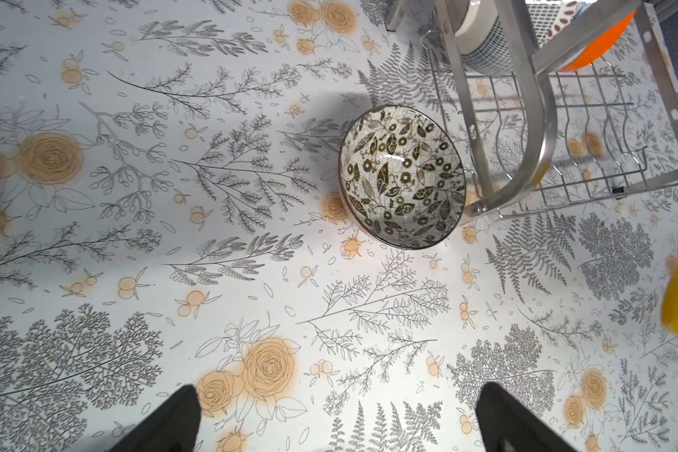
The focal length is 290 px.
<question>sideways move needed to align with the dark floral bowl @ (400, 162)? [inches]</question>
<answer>Right by 2.6 inches</answer>
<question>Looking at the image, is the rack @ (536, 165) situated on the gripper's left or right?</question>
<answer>Right</answer>
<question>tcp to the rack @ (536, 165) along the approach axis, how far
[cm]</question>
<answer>About 12.2 centimeters</answer>
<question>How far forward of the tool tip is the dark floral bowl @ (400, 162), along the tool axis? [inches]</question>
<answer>About 8.8 inches</answer>
